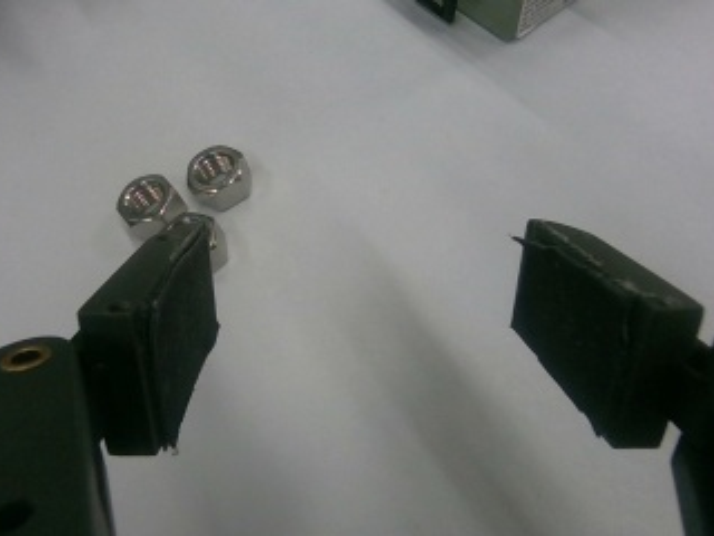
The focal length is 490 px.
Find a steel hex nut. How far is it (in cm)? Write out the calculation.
Pixel: (219, 170)
Edge pixels: (191, 191), (247, 163)
Span in pixels = sqrt((247 - 191)^2 + (191 - 163)^2) = 63 px
Real span ≈ 2.2 cm
Depth = focal length * real span / span in pixels = 490 * 2.2 / 63 = 17.1 cm
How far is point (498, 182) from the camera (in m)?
0.168
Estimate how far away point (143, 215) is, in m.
0.169
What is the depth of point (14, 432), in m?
0.056
